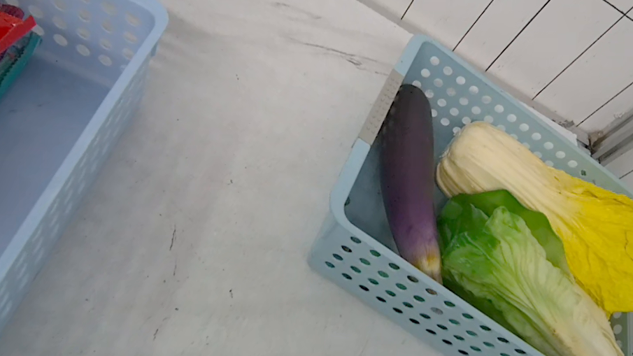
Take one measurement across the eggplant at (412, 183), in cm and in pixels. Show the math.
Actual size ≈ 4.2 cm
Edge pixels: (381, 185), (434, 182)
Apparent size = √((434 − 381)² + (185 − 182)²) = 53 px
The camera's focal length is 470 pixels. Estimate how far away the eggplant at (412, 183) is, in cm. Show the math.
Distance = focal length × actual size / apparent size = 470 × 4.2 / 53 = 37.2 cm
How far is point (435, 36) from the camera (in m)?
0.598
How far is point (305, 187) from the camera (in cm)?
38.4
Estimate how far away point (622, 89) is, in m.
0.591
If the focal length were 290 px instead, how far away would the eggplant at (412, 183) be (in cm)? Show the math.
Distance = focal length × actual size / apparent size = 290 × 4.2 / 53 = 23.0 cm
